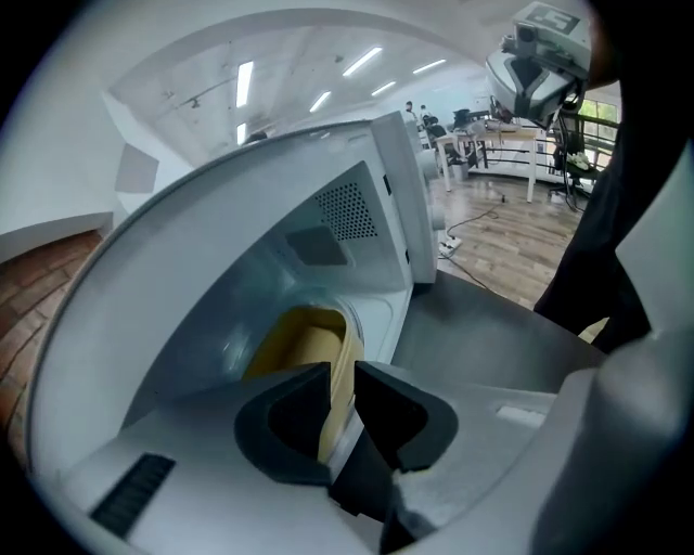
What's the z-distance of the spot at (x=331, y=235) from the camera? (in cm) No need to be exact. About 21 cm from the camera.
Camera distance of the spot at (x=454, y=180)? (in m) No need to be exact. The depth is 2.14 m.
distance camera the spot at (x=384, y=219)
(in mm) I'd estimate 162 mm.
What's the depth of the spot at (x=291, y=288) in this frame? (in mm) 361 mm, roughly.
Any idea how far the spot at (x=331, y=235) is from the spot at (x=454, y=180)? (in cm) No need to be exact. About 304 cm apart.
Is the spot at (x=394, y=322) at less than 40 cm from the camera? Yes.
